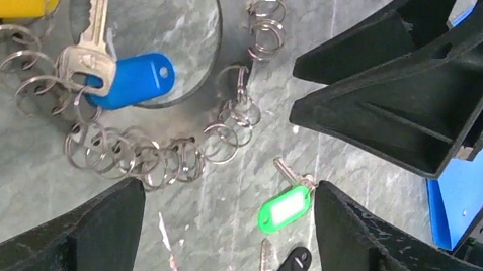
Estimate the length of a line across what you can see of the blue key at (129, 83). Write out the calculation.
True size ≈ 2.2 cm
Endpoints: (123, 59), (135, 103)
Size in the image = √((135 - 123)² + (103 - 59)²) = 46 px
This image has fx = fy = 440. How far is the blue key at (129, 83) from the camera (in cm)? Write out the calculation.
Depth = focal length × true size / size in the image = 440 × 2.2 / 46 = 21.0 cm
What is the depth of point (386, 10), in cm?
24.5
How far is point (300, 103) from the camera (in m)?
0.225
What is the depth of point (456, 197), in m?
0.473
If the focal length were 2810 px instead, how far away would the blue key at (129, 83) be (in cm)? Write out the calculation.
Depth = focal length × true size / size in the image = 2810 × 2.2 / 46 = 134.4 cm
